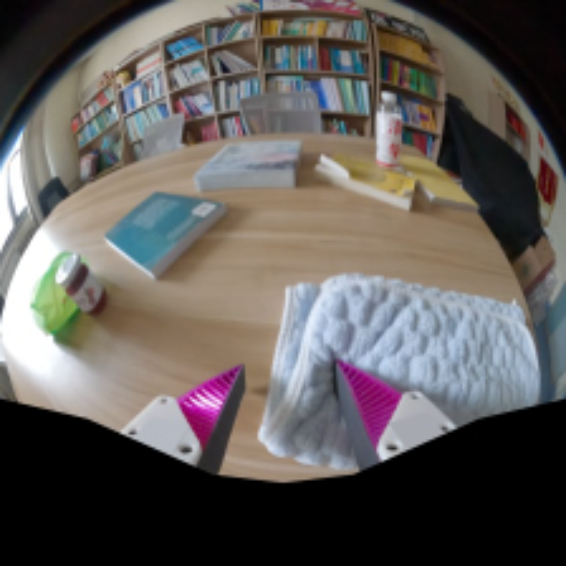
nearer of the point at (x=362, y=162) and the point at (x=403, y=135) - The point at (x=362, y=162).
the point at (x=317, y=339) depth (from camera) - 0.171 m.
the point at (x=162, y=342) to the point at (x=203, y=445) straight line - 0.187 m.
